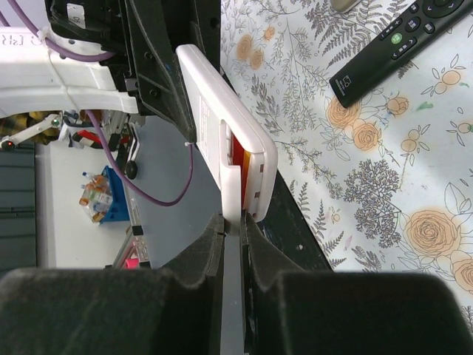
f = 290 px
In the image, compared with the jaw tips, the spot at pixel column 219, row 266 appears lower.
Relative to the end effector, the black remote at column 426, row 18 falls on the right.
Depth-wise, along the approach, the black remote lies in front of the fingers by 0.173m.
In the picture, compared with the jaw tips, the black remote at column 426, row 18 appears higher.
